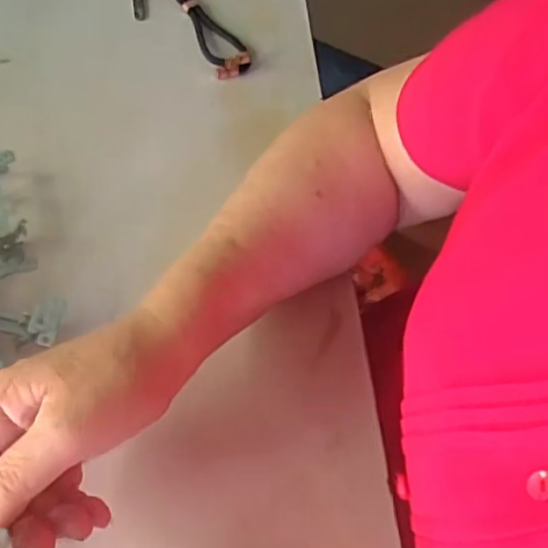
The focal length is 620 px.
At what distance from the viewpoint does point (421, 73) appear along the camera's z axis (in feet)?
1.21

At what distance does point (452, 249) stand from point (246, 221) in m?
0.11

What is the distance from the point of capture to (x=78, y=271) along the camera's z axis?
1.372ft

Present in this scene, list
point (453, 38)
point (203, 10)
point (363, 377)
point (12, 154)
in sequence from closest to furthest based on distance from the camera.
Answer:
point (453, 38) → point (363, 377) → point (12, 154) → point (203, 10)

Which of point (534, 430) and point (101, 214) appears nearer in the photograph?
point (534, 430)

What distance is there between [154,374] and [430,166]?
20.9cm

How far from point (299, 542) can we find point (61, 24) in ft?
1.48

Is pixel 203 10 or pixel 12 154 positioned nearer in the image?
pixel 12 154

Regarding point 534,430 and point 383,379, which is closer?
point 534,430

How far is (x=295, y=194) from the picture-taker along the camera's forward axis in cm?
36.7

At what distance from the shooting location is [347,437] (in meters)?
0.38

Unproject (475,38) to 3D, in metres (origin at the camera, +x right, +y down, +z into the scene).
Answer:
(0.098, -0.117, 0.333)

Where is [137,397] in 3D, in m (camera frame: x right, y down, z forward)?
(-0.063, 0.057, 0.272)

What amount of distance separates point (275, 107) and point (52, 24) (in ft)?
0.68

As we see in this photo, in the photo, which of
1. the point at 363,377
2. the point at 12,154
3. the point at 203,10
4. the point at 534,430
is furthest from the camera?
the point at 203,10

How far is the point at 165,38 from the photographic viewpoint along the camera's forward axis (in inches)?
20.62

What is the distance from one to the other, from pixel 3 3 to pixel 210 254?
360 millimetres

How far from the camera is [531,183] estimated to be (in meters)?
0.28

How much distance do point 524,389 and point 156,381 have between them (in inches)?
6.12

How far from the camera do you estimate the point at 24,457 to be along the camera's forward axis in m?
0.25

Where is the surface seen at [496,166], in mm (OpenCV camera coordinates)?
(101, -49, 309)

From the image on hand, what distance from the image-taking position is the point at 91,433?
25.6 cm

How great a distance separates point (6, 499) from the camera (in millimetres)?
247
